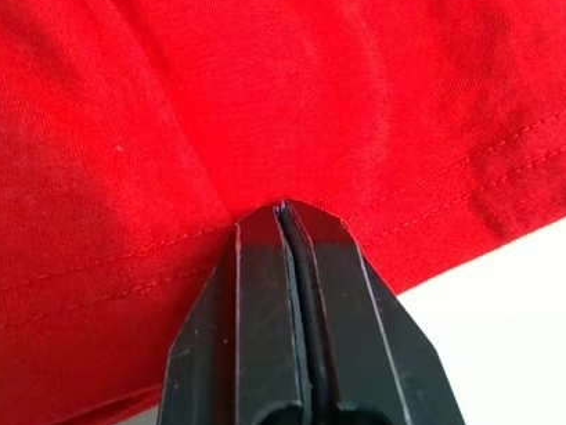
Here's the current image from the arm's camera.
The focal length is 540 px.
I want to know how far the surface at (389, 104) is from the camera.
Answer: 10.3 centimetres.
Which of the surface at (557, 116) and the surface at (112, 389) is at the greater distance from the camera?
Answer: The surface at (557, 116).
In this picture, how far from the camera is the surface at (449, 71)?
Answer: 10.4 centimetres.
